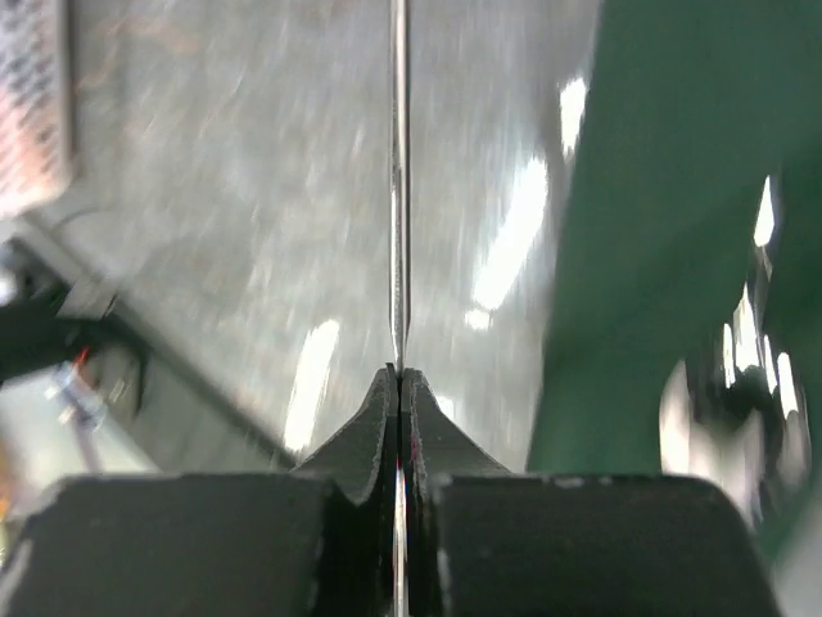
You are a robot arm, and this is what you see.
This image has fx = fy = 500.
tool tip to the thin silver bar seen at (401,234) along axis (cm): 7.5
